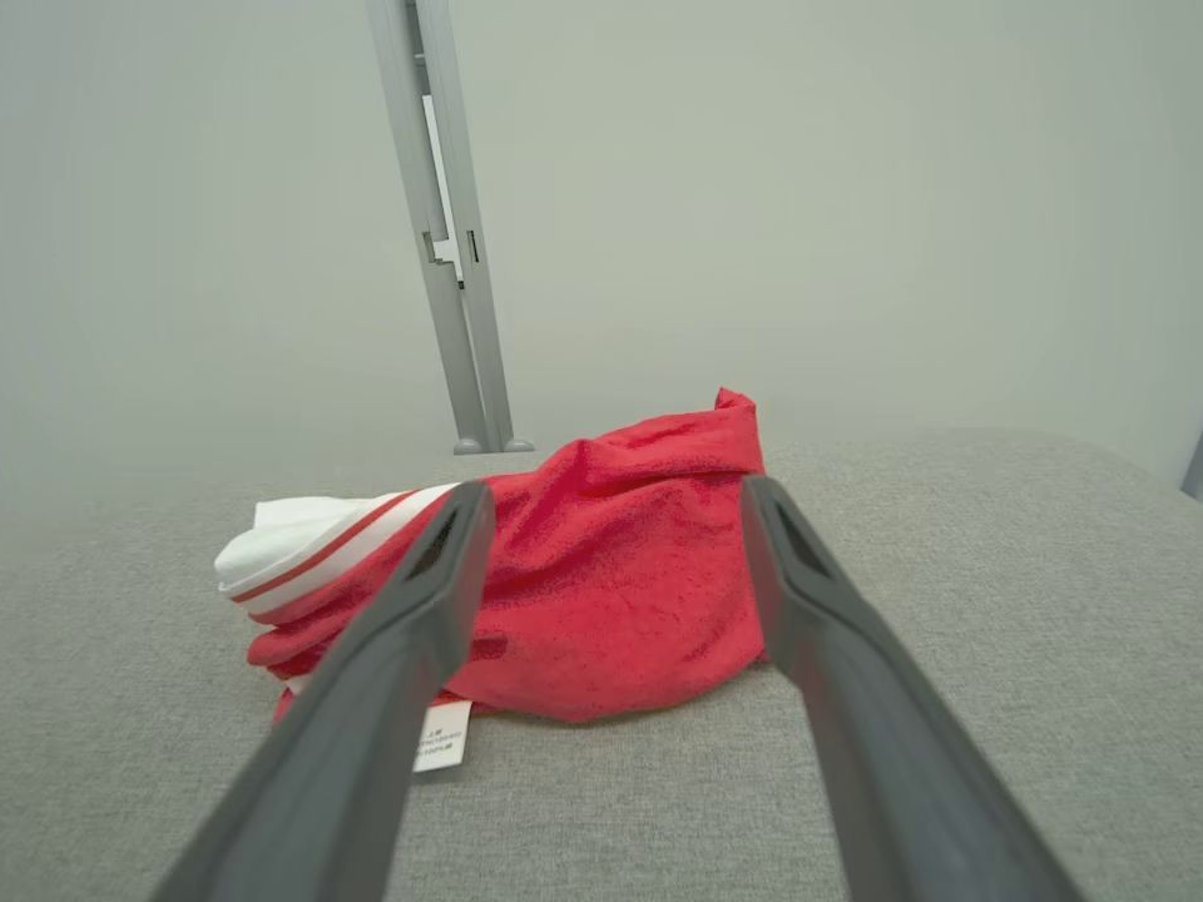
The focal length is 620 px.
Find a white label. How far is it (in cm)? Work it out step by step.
Location: (440, 749)
Edges: (437, 768), (448, 702)
Span in pixels = sqrt((448 - 437)^2 + (768 - 702)^2) = 67 px
Real span ≈ 2.5 cm
Distance from the camera = focal length * real span / span in pixels = 620 * 2.5 / 67 = 23.1 cm
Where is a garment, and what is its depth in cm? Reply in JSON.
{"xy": [619, 628], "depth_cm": 24.8}
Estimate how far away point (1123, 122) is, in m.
0.635
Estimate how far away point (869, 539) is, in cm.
34.4
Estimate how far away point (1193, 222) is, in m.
0.678
